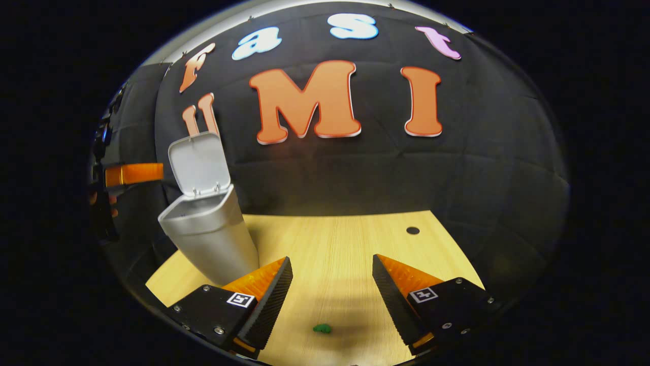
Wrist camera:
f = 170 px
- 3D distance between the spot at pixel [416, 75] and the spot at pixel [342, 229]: 738 millimetres
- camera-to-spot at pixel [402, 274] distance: 102 millimetres
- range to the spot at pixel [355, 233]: 585 millimetres
